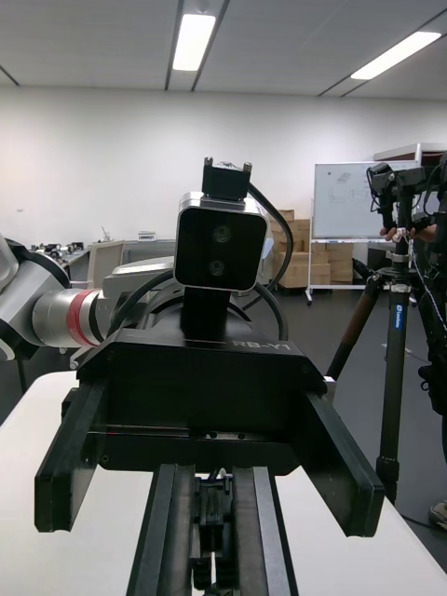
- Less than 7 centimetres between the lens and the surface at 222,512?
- nope
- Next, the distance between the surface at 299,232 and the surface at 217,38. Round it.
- ~247 centimetres
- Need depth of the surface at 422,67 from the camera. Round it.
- ~449 centimetres
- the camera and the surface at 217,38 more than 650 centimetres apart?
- nope
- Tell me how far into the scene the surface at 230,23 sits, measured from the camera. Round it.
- ~339 centimetres
